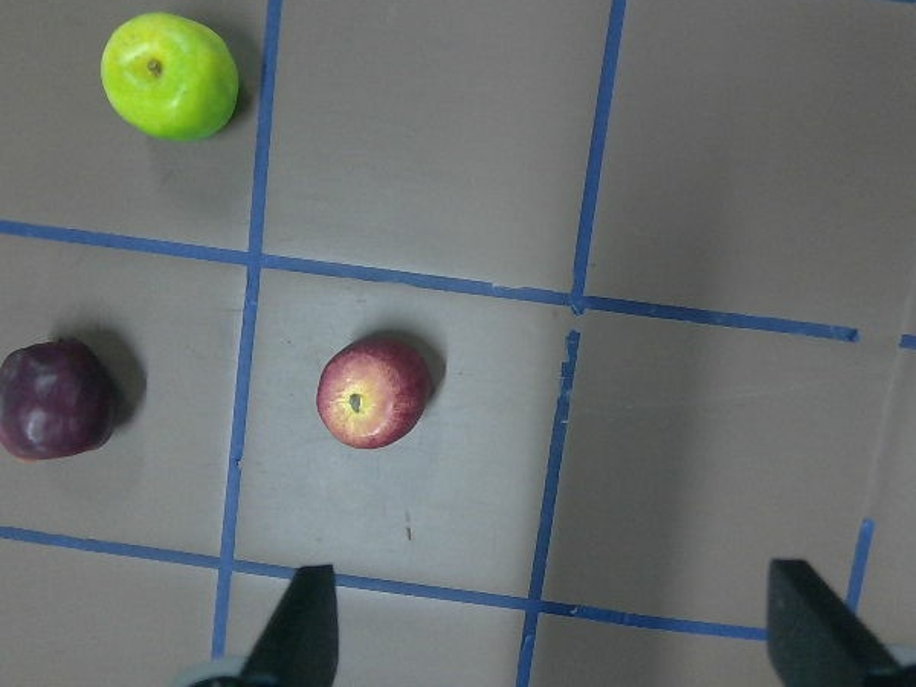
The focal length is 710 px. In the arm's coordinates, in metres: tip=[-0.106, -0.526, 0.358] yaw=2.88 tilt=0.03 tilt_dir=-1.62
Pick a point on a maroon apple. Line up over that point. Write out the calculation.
Maroon apple: pixel (54, 400)
Spot straight below the gripper: (517, 361)
Gap right in the image ≈ -0.312 m
Gap up in the image ≈ -0.014 m
Image right, in the arm's axes = (cos(yaw), sin(yaw)) = (cos(2.88), sin(2.88)) = (-0.966, 0.259)
Image up, in the arm's axes = (-sin(yaw), cos(yaw)) = (-0.259, -0.966)
Move = gap right * image right + gap up * image up = -0.312 * (-0.966, 0.259) + (-0.014) * (-0.259, -0.966) = (0.305, -0.067) m
Target = tip + move = (-0.106, -0.526) + (0.305, -0.067) = (0.199, -0.593) m
Distance to move = sqrt(0.305^2 + (-0.067)^2) = 0.312 m
Lined up before moving (within 0.02 m)? 0.312 >= 0.02, so no
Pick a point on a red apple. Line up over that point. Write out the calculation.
Red apple: pixel (373, 394)
Spot straight below the gripper: (517, 361)
Gap right in the image ≈ -0.096 m
Gap up in the image ≈ -0.012 m
Image right, in the arm's axes = (cos(yaw), sin(yaw)) = (cos(2.88), sin(2.88)) = (-0.966, 0.259)
Image up, in the arm's axes = (-sin(yaw), cos(yaw)) = (-0.259, -0.966)
Move = gap right * image right + gap up * image up = -0.096 * (-0.966, 0.259) + (-0.012) * (-0.259, -0.966) = (0.096, -0.013) m
Target = tip + move = (-0.106, -0.526) + (0.096, -0.013) = (-0.010, -0.539) m
Distance to move = sqrt(0.096^2 + (-0.013)^2) = 0.097 m
Lined up before moving (within 0.02 m)? 0.097 >= 0.02, so no
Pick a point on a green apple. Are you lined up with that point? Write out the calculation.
Green apple: pixel (170, 74)
Spot straight below the gripper: (517, 361)
Gap right in the image ≈ -0.215 m
Gap up in the image ≈ 0.194 m
Image right, in the arm's axes = (cos(yaw), sin(yaw)) = (cos(2.88), sin(2.88)) = (-0.966, 0.259)
Image up, in the arm's axes = (-sin(yaw), cos(yaw)) = (-0.259, -0.966)
Move = gap right * image right + gap up * image up = -0.215 * (-0.966, 0.259) + 0.194 * (-0.259, -0.966) = (0.157, -0.243) m
Target = tip + move = (-0.106, -0.526) + (0.157, -0.243) = (0.051, -0.769) m
Distance to move = sqrt(0.157^2 + (-0.243)^2) = 0.289 m
Lined up (within 0.02 m)? 0.289 >= 0.02, so no
